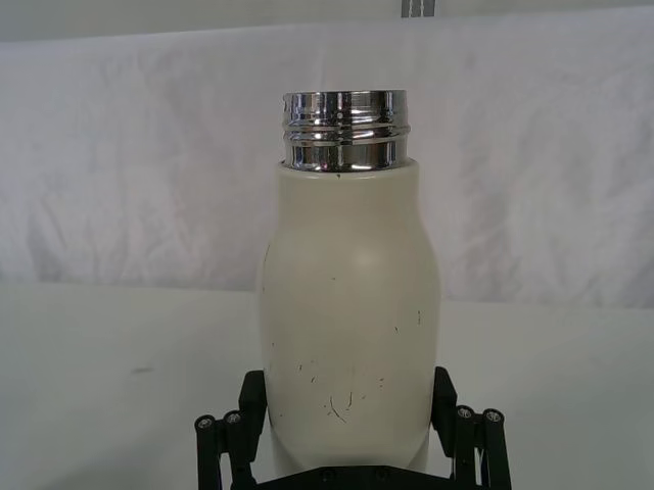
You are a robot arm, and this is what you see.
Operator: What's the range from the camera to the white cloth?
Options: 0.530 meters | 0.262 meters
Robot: 0.530 meters
